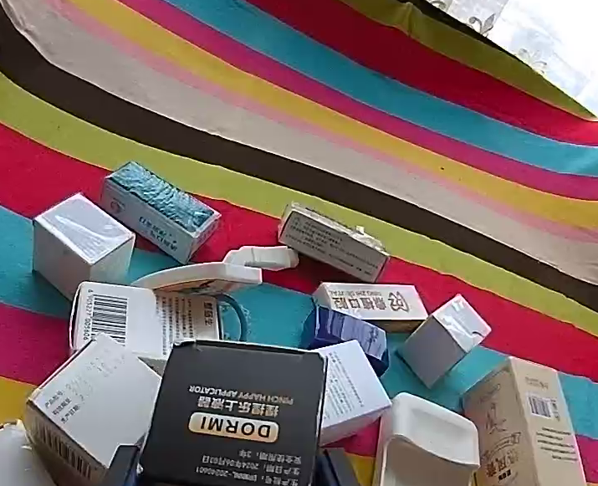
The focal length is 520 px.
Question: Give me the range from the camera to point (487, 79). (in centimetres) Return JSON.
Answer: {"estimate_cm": 66.7}

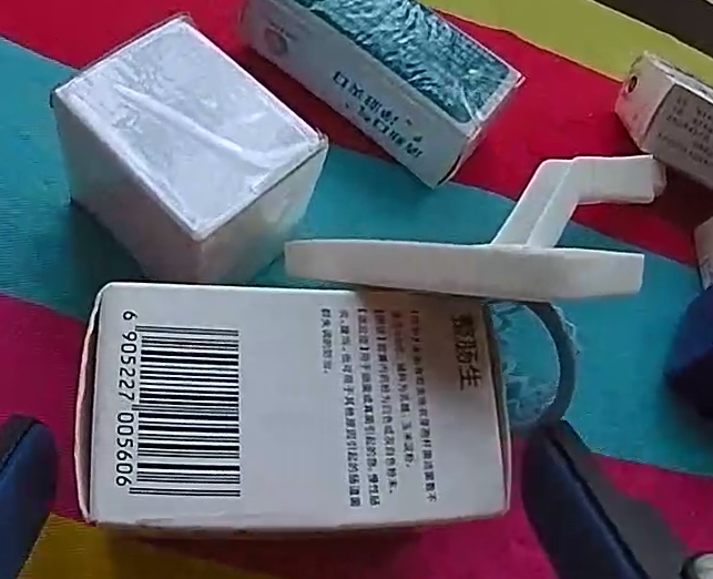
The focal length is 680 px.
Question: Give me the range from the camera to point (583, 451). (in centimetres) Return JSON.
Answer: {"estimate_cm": 10.3}

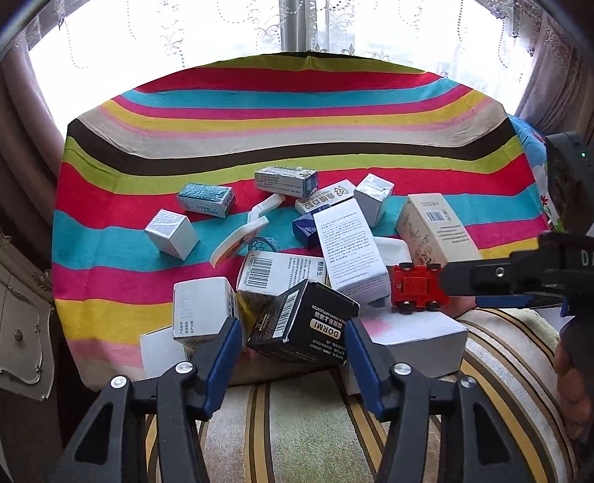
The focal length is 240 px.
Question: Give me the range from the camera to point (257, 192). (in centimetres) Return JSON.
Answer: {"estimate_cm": 30.3}

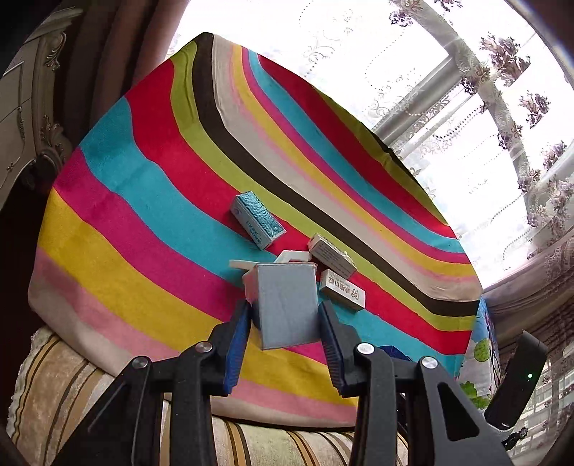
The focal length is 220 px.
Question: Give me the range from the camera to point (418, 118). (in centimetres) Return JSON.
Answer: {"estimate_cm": 46.1}

